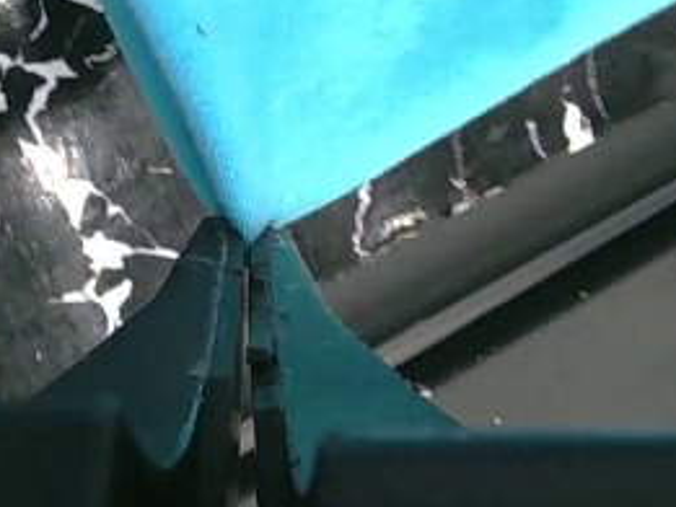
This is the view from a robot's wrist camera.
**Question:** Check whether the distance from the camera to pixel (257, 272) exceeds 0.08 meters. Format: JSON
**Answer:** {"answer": true}

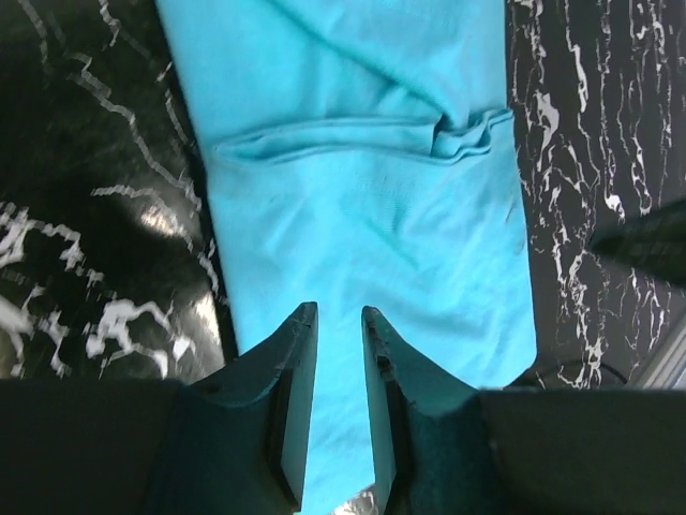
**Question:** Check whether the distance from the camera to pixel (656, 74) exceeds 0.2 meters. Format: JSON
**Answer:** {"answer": true}

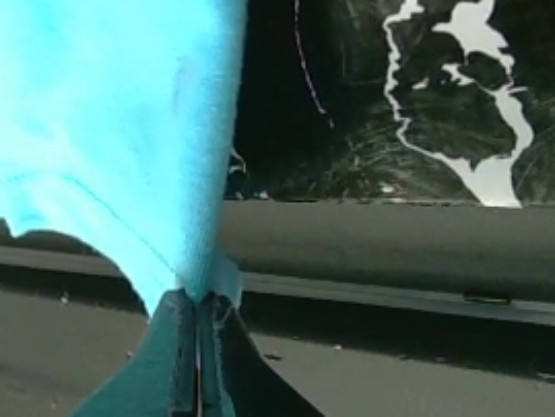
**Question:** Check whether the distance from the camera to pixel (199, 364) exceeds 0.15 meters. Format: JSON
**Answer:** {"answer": false}

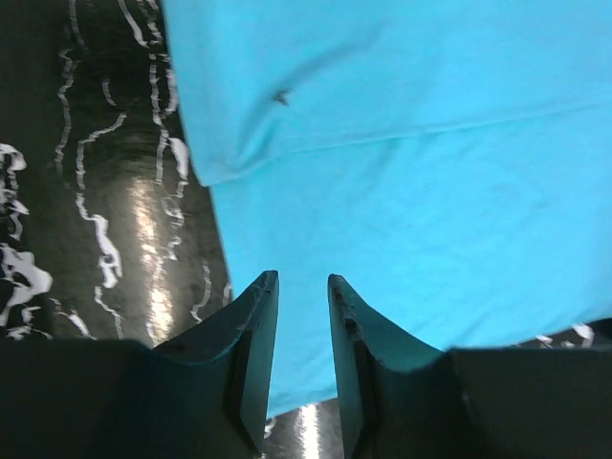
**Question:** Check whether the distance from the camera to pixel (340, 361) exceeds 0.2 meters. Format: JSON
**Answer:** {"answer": false}

